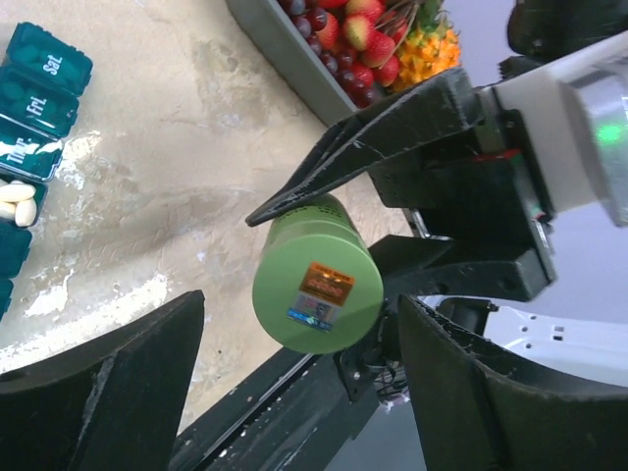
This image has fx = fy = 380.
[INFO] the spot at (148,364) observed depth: 0.098 meters
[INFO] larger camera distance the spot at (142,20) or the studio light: not in the image
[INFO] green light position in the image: (609,132)
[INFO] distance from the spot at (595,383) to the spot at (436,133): 0.102 meters
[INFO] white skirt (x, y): white skirt not visible
